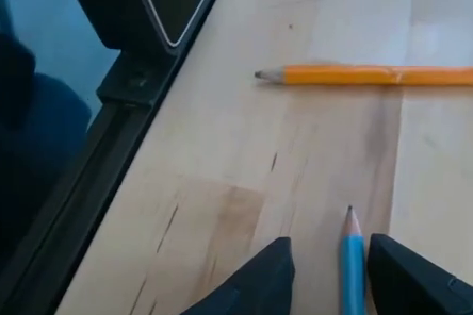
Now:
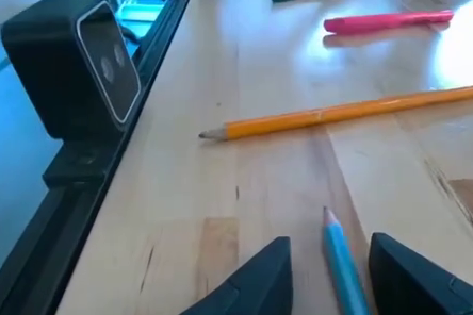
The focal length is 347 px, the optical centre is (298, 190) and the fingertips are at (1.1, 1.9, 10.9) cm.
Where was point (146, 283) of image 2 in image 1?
[163, 246]
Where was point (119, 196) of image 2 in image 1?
[160, 134]
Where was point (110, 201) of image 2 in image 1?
[150, 140]
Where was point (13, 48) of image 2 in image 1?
out of view
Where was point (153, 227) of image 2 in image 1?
[183, 182]
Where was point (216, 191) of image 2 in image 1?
[254, 153]
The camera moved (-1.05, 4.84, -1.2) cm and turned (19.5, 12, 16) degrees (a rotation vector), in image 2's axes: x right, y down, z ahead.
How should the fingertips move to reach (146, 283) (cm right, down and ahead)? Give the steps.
In image 1: (163, 246)
Lens distortion: small
Without the rotation = (163, 246) rotated by (-19.5, -12, -16) degrees = (87, 455)
Shift in y = 455 - 283 = 172 px
Pixels from centre = 455 - 190 = 265 px
Depth = (focal length * move down - pixels from centre * move ahead) / shift = (347 * 4.84 - 265 * (-1.2)) / 172 = (1679.48 - (-318)) / 172 = 1997.48 / 172 = 11.6 cm
Right of the camera = (x - centre x) * depth / focal length = (146 - 298) * 11.6 / 347 = -5.1 cm
Down from the camera = (y - centre y) * depth / focal length = (283 - 190) * 11.6 / 347 = 3.1 cm
Offset = (right, down, depth) - fingertips = (-5.1, 3.1, 11.6) - (1.1, 1.9, 10.9) = (-6.2, 1.2, 0.7) cm
If I closed now, would that point be between the fingertips? no
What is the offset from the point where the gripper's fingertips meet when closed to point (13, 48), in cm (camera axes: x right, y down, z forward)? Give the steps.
In image 1: out of view, so can't triangulate
Depth by eye ~ 12.9 cm
Right of the camera ~ -10.8 cm
Down from the camera ~ -5.4 cm
Offset = (right, down, depth) - fingertips = (-10.8, -5.4, 12.9) - (1.1, 1.9, 10.9) = (-11.9, -7.3, 2.0) cm
If I closed now, would that point be between the fingertips? no
